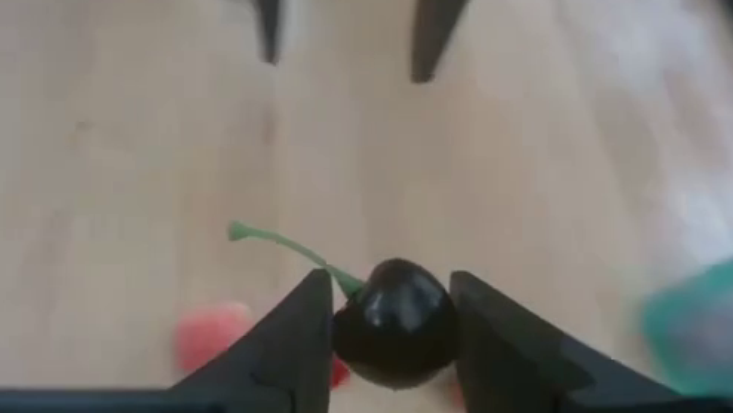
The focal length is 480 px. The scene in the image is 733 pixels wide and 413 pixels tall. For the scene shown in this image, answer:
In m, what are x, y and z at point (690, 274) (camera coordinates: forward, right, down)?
(0.322, 0.214, 0.045)

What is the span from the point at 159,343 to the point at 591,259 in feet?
0.807

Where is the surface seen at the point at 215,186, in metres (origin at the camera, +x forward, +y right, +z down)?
(0.232, -0.073, -0.010)

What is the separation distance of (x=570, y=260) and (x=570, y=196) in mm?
46

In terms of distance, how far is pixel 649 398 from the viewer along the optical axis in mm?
55

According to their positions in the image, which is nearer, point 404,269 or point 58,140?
point 404,269

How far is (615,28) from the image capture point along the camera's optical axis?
0.417m

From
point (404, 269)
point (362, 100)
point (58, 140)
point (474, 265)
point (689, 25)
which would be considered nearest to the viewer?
point (404, 269)

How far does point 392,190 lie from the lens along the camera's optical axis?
267mm

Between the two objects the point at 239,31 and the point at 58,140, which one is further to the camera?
the point at 239,31

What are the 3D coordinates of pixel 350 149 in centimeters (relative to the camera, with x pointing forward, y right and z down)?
(26.9, -0.9, -3.2)

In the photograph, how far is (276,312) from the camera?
81mm

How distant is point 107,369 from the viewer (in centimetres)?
18.3

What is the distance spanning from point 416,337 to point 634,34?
434 mm

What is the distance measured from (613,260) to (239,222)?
228mm

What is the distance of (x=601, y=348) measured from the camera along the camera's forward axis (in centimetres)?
27.0

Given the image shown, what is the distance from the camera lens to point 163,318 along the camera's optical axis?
19.9cm

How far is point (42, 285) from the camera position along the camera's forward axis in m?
0.188

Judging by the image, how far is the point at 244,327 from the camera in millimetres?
183

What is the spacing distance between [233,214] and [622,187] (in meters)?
0.261

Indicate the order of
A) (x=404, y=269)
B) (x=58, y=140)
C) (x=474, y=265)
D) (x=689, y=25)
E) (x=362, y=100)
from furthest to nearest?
(x=689, y=25), (x=362, y=100), (x=474, y=265), (x=58, y=140), (x=404, y=269)

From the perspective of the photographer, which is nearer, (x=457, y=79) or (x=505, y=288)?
(x=505, y=288)

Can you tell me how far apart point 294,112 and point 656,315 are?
9.50 inches
